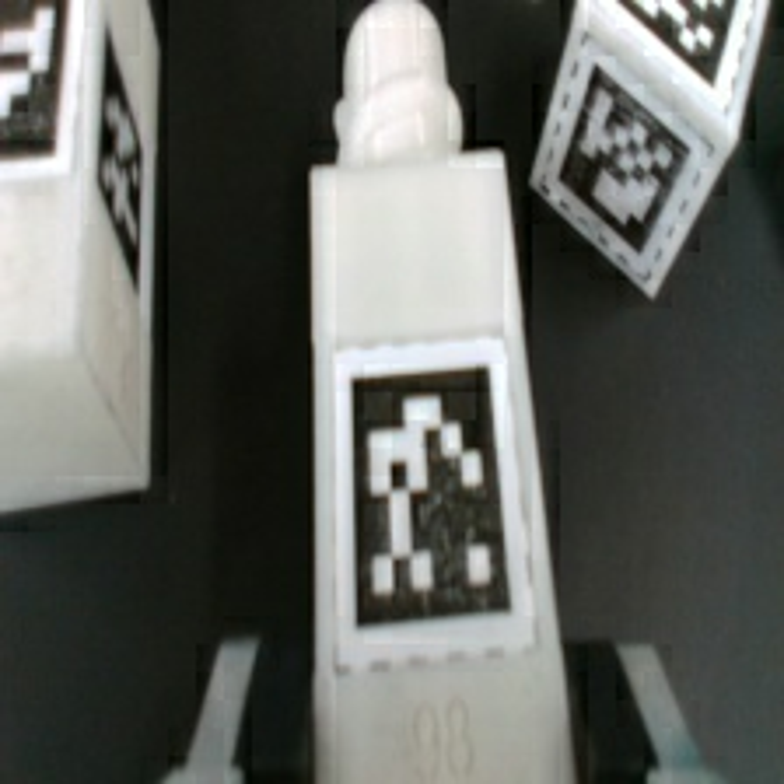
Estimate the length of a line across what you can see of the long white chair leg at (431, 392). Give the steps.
True size ~ 3.0 cm
Edges: (316, 397), (530, 389)
Apparent size = sqrt((530 - 316)**2 + (397 - 389)**2) = 214 px
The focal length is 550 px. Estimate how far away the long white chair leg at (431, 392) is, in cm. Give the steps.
Depth = focal length * true size / apparent size = 550 * 3.0 / 214 = 7.7 cm
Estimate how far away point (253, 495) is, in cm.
10.3
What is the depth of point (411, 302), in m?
0.081
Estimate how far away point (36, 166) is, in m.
0.081
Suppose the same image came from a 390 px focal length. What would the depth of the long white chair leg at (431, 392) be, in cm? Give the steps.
Depth = focal length * true size / apparent size = 390 * 3.0 / 214 = 5.5 cm
